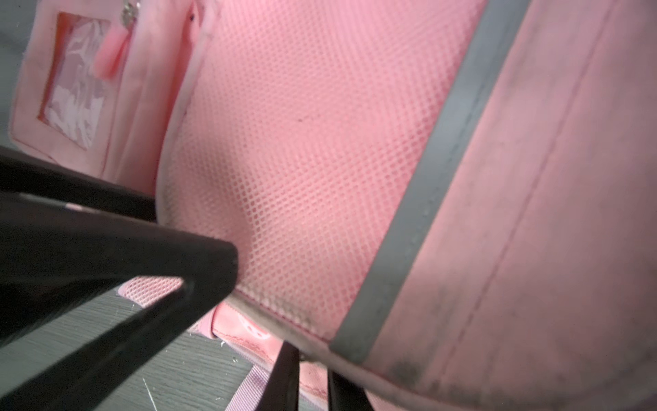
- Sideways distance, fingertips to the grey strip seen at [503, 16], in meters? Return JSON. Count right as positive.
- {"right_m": 0.051}
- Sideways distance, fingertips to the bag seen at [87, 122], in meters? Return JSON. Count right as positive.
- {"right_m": -0.120}
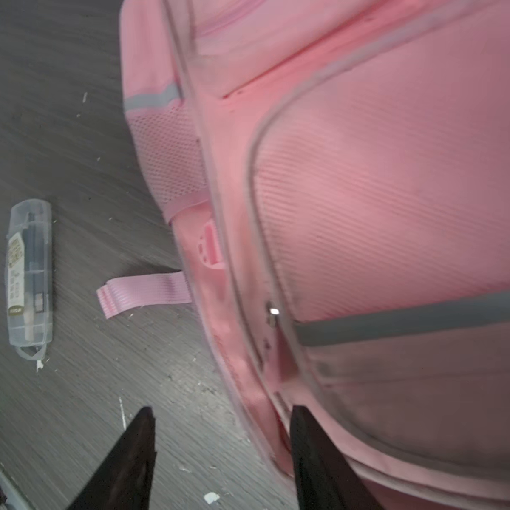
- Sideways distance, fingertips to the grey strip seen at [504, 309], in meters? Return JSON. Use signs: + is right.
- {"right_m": 0.087}
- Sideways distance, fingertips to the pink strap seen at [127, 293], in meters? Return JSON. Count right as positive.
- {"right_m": -0.071}
